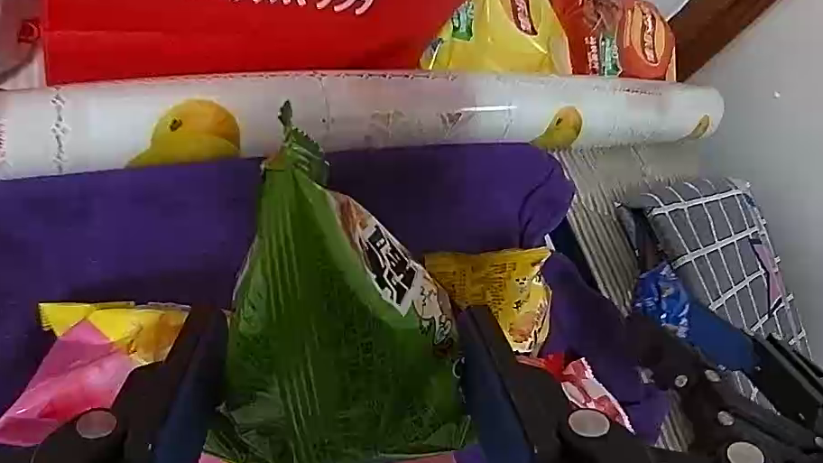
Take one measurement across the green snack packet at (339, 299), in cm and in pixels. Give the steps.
Actual size ~ 4.4 cm
Opposite edges: (238, 280), (454, 321)
Size in pixels = sqrt((454 - 238)**2 + (321 - 280)**2) = 220 px
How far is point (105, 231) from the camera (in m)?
0.226
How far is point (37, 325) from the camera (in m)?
0.196
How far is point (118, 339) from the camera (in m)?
0.167
